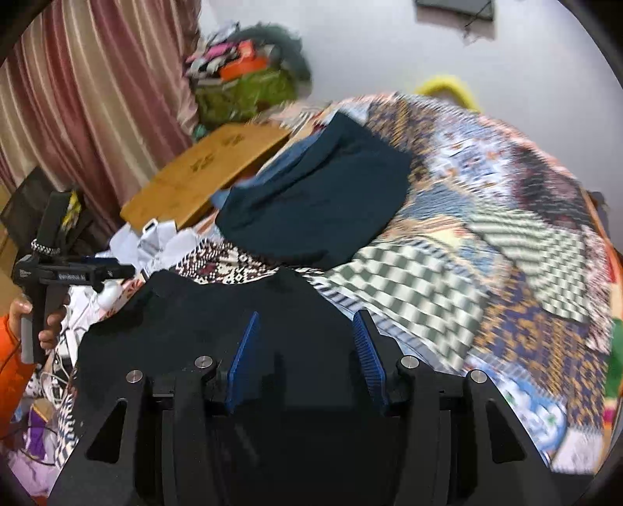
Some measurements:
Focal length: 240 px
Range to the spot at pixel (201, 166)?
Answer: 0.61 m
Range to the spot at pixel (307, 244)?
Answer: 0.32 m
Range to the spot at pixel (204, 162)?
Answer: 0.62 m
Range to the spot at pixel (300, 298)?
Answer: 0.20 m
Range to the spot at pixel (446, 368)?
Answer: 0.17 m
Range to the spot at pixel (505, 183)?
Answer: 0.35 m
